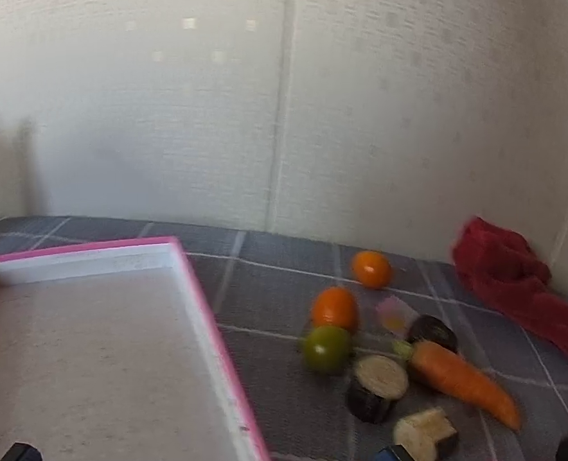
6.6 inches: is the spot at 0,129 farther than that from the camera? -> Yes.
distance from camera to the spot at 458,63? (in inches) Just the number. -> 15.1
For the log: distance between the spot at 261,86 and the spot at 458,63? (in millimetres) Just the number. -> 219
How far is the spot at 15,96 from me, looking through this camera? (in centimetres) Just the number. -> 38.7
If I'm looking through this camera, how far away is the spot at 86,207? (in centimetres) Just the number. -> 44.6
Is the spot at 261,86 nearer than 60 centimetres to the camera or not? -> Yes.
